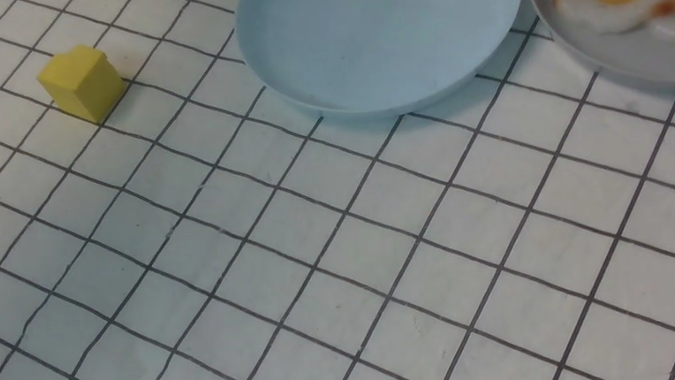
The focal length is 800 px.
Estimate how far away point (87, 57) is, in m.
0.548
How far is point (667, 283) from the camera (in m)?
0.414
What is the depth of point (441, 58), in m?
0.516
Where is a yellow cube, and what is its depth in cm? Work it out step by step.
Pixel: (82, 80)
Edges: (56, 55), (110, 109)
Size in the image = √((110 − 56)² + (109 − 55)²) = 76 px
Real size ≈ 5.0 cm
Depth = focal length × real size ÷ size in the image = 800 × 5.0 ÷ 76 = 52.6 cm
